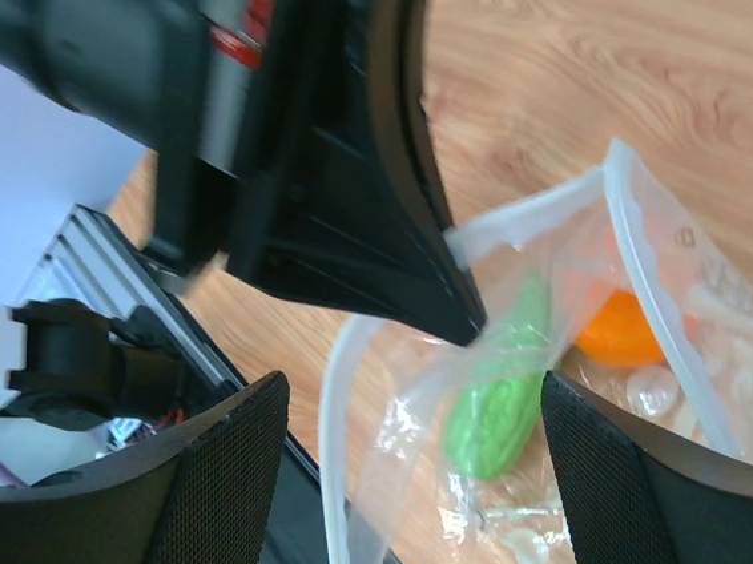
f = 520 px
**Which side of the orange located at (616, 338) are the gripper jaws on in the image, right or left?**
Left.

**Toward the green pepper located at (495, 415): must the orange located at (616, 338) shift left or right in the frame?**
Left.

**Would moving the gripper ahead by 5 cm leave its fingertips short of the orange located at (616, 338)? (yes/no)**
Yes.

